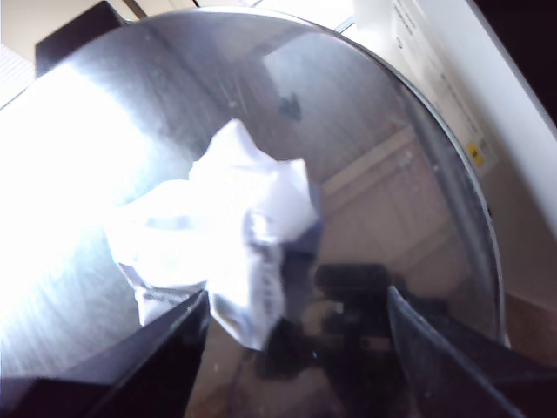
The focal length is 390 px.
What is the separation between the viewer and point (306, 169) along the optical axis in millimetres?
184

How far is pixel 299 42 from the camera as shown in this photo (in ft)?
0.64

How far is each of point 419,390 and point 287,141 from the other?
4.76 inches

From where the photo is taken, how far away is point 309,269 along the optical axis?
0.18 meters

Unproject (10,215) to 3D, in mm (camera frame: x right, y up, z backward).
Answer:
(-151, 1, -214)

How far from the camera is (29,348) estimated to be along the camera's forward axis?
19.8cm

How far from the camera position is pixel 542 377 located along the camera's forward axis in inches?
2.72

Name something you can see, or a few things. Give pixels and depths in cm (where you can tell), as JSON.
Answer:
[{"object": "round shiny table", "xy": [392, 173], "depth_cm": 17.5}, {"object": "crumpled paper ball", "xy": [226, 226]}]

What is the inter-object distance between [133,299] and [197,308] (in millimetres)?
91

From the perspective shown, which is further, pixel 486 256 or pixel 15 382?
pixel 486 256

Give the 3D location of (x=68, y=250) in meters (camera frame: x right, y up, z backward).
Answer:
(-0.113, -0.017, -0.204)

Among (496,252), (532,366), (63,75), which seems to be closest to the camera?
(532,366)

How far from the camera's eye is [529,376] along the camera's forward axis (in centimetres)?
7.6

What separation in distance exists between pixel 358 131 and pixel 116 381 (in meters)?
0.14

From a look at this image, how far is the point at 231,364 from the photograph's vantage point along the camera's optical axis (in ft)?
0.58

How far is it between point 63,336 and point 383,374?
154 mm

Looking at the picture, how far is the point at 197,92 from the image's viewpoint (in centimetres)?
20.3

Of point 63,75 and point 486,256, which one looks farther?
point 63,75
